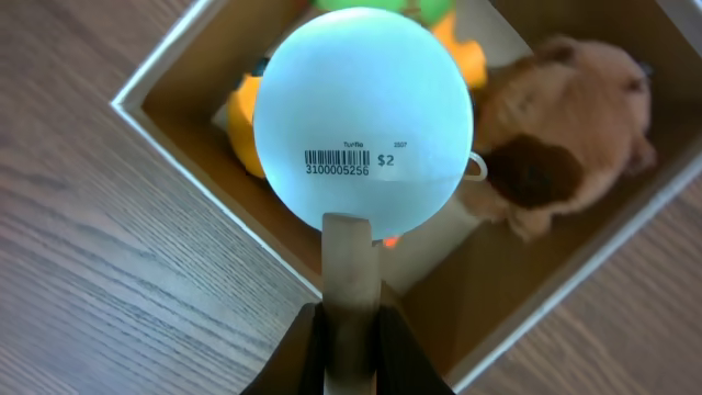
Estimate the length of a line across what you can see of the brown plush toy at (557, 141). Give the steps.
Real size ~ 6.8 cm
Edges: (509, 66), (595, 201)
Apparent size = sqrt((595 - 509)**2 + (201 - 66)**2) = 160 px
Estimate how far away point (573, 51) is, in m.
0.14
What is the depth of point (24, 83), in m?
0.23
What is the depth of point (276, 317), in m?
0.26
